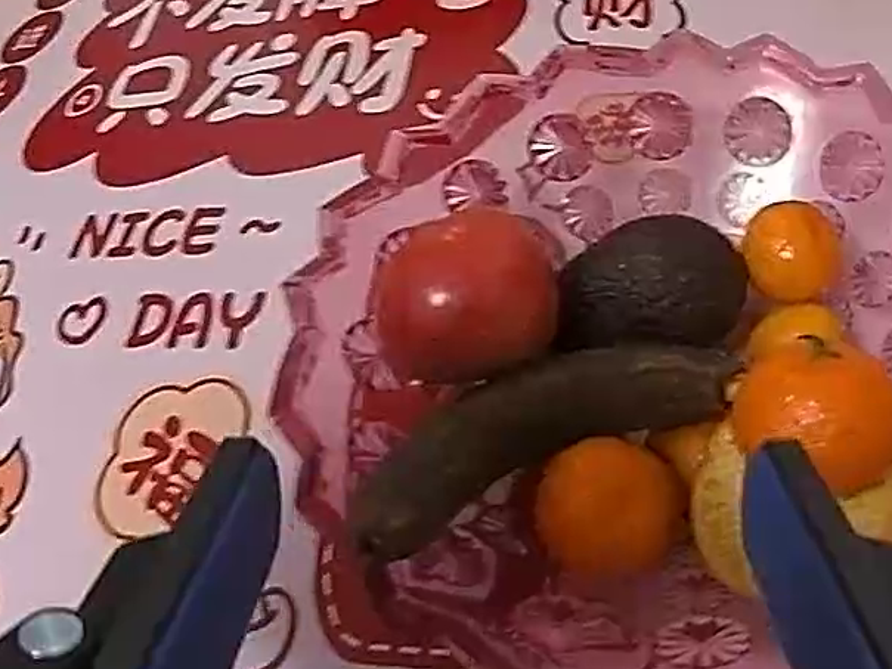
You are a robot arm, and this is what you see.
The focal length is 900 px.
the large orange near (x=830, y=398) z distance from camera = 20.6 centimetres
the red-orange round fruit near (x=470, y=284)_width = 6.5 centimetres
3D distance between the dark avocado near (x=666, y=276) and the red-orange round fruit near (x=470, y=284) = 7.4 centimetres
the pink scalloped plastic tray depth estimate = 38.3 centimetres
